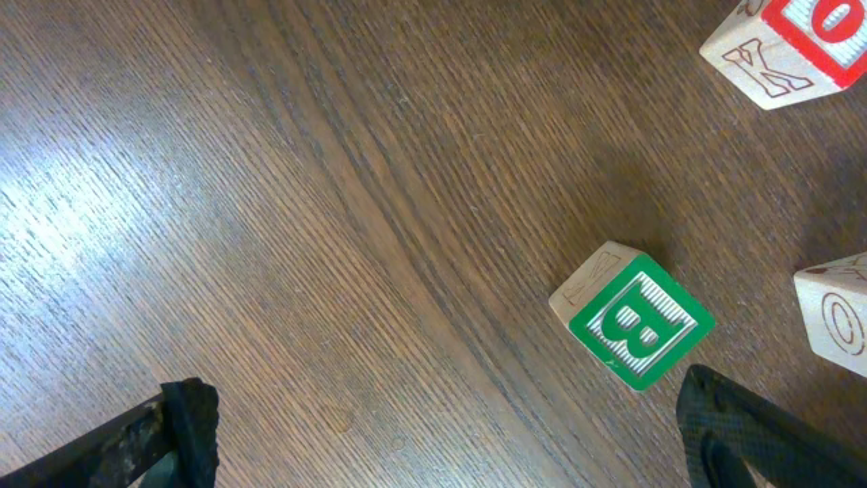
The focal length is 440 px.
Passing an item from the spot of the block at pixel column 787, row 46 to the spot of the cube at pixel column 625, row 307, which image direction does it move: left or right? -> left
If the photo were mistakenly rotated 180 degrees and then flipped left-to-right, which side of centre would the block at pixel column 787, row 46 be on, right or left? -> right
